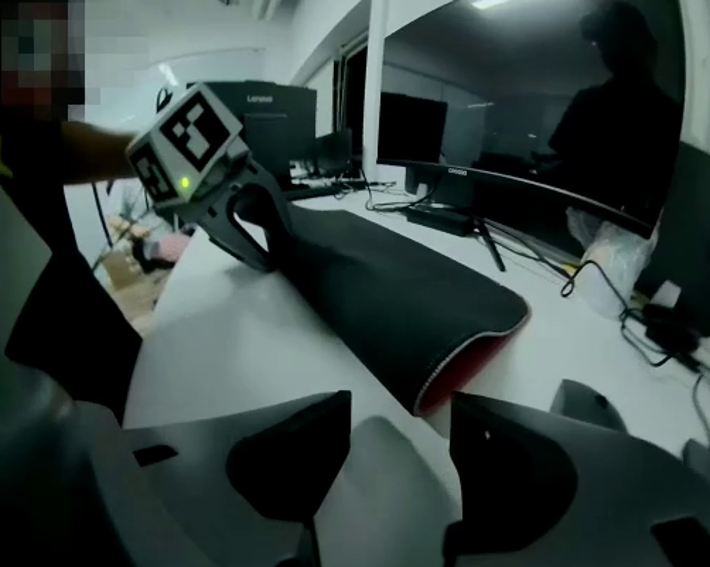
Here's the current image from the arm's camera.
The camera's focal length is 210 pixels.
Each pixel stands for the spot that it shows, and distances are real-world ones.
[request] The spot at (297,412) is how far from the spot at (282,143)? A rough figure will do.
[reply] 94 centimeters
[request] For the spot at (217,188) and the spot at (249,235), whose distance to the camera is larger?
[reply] The spot at (249,235)
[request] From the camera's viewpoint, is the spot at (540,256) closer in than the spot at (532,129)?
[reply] No
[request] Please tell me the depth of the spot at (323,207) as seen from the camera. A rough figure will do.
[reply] 55 centimeters
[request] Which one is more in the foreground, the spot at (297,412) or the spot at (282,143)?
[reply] The spot at (297,412)
